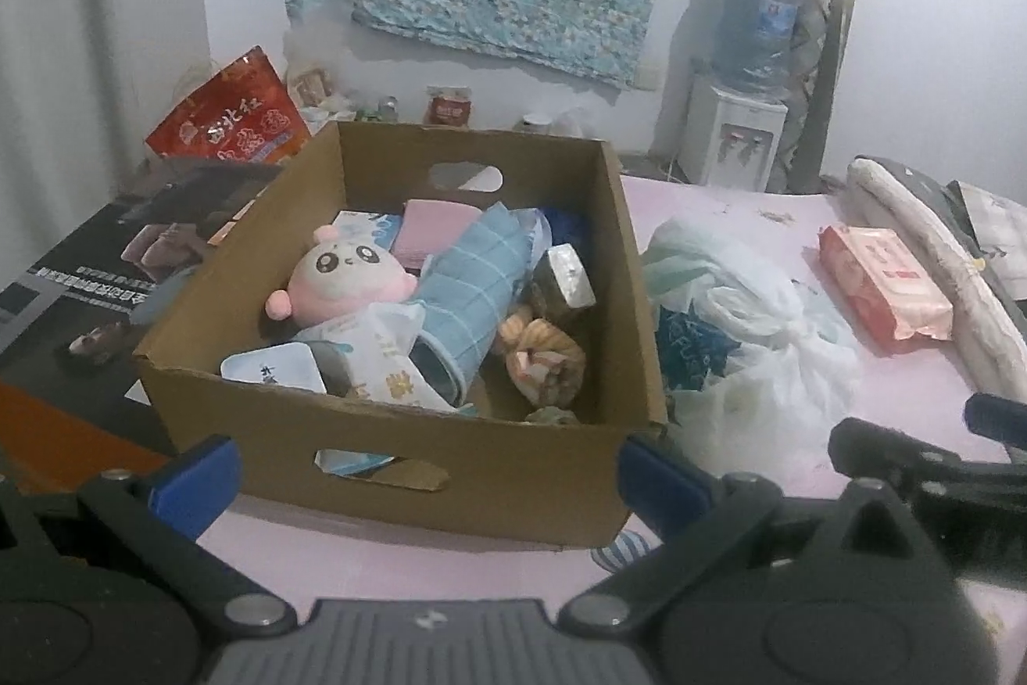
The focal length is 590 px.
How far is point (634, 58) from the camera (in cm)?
178.7
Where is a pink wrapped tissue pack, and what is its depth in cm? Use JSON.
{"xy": [885, 279], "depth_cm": 47.2}
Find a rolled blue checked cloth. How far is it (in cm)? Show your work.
Location: (470, 279)
Edge pixels: (421, 275), (503, 318)
Apparent size = sqrt((503 - 421)^2 + (318 - 275)^2) = 93 px
True size: about 6.4 cm
Distance = focal length * true size / apparent size = 590 * 6.4 / 93 = 40.6 cm
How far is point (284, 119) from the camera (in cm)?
152.0
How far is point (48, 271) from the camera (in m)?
0.571
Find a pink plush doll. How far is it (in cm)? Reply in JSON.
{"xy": [341, 279], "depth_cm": 39.9}
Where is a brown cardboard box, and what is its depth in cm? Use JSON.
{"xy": [470, 490], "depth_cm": 29.0}
